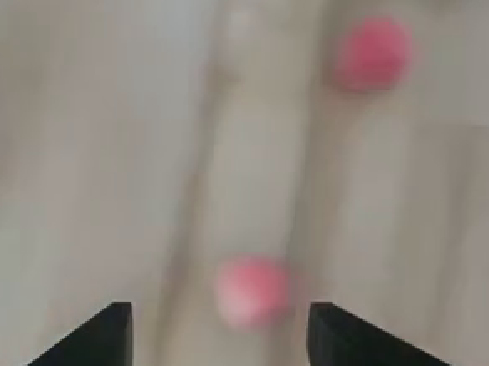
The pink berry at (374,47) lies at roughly 0.22 m from the camera.
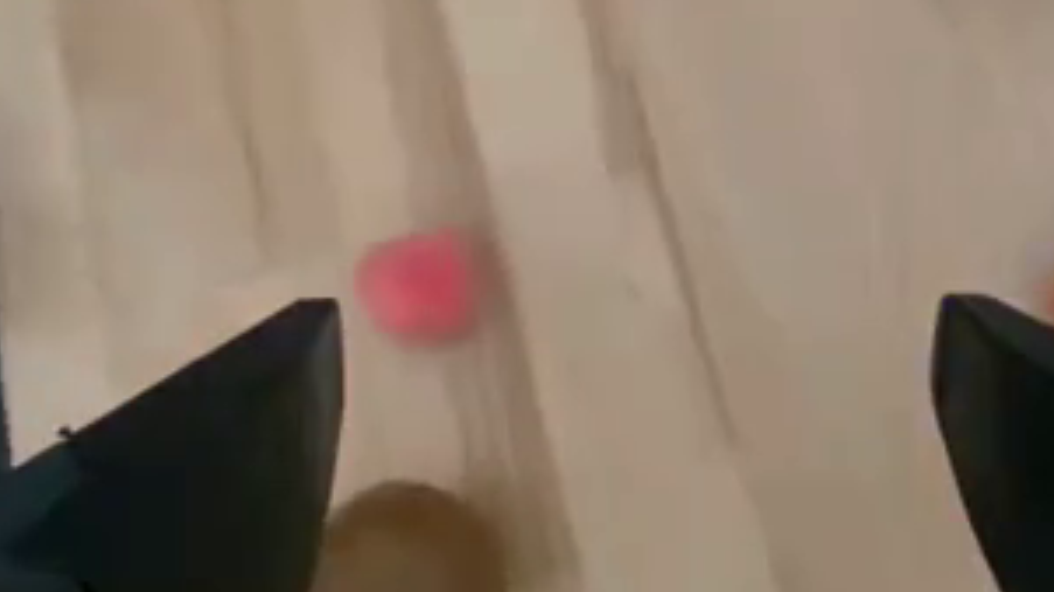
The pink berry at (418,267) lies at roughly 0.29 m from the camera.
